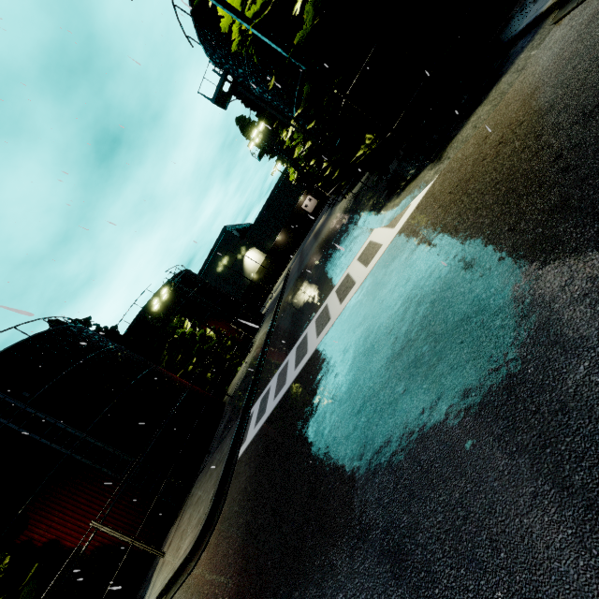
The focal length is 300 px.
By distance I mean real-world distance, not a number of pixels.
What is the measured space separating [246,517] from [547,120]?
956 cm

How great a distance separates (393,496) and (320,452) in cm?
225

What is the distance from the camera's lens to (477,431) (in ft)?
9.26

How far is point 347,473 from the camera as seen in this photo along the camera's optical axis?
430 centimetres

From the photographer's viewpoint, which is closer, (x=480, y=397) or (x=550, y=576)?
(x=550, y=576)

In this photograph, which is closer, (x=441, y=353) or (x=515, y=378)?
(x=515, y=378)

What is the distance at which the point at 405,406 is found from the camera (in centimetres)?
396

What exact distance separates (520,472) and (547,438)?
0.33 meters

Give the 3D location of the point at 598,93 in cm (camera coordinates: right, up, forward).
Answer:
(394, 272, 395)

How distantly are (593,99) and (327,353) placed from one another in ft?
21.8

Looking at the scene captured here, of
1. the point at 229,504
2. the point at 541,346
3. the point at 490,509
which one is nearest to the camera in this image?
the point at 490,509

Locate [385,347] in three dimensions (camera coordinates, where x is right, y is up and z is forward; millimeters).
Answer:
(1535, -864, 5367)

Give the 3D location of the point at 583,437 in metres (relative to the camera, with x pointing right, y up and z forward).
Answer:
(1.97, -0.96, 2.08)

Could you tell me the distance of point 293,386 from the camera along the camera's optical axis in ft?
30.7

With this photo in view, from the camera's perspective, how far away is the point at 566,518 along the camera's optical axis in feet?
6.32

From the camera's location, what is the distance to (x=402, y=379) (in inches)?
171

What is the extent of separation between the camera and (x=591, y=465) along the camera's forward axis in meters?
1.96

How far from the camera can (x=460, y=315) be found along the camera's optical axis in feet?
13.1

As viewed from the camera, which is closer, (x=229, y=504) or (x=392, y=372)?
(x=392, y=372)

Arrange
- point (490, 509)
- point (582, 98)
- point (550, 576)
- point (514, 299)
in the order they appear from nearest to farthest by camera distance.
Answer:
point (550, 576) < point (490, 509) < point (514, 299) < point (582, 98)

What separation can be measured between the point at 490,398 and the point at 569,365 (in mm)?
717

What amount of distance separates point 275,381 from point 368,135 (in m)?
9.59

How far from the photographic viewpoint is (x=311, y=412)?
6836 mm
